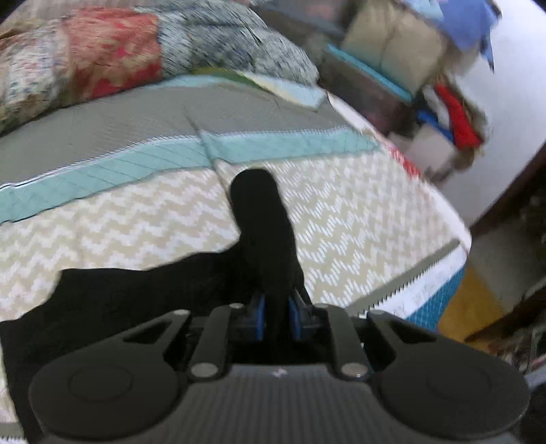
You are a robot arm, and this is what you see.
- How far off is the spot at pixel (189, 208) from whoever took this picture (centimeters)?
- The distance between the lens and the spot at pixel (189, 208) is 31.7 cm.
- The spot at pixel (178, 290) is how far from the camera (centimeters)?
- The spot at pixel (178, 290) appears at a camera distance of 22.5 cm.
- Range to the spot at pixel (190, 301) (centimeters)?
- The estimated depth of the spot at pixel (190, 301) from the camera is 22.1 cm.
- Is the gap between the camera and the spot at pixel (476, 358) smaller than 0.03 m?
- No
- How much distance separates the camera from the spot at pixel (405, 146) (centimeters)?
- From the viewpoint of this photo, the spot at pixel (405, 146) is 69.1 cm away.
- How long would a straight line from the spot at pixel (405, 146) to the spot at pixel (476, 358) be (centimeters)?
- The direct distance between the spot at pixel (405, 146) and the spot at pixel (476, 358) works out to 78.7 cm.
